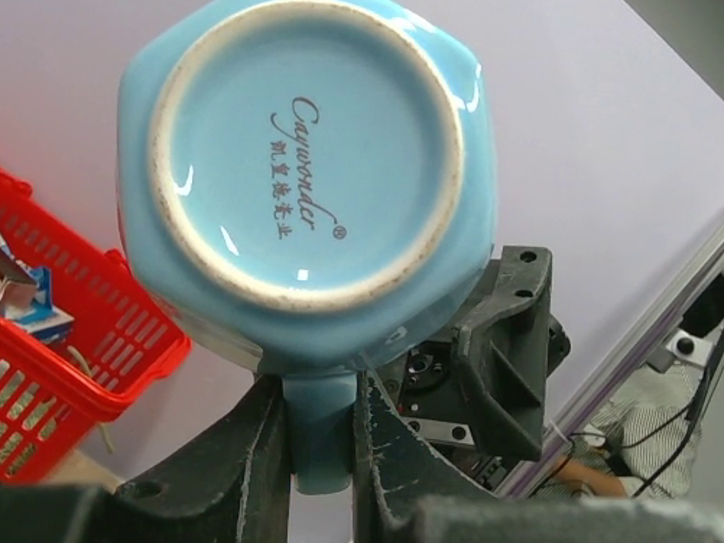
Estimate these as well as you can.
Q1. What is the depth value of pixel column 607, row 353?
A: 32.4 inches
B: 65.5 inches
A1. A

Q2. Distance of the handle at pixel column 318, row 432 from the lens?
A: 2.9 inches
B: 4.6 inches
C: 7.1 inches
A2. B

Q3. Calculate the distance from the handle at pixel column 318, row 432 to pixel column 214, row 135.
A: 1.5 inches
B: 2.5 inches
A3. B

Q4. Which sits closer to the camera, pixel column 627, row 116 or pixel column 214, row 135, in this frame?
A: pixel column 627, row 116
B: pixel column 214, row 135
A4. B

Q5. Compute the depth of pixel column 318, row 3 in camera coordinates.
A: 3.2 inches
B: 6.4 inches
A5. A

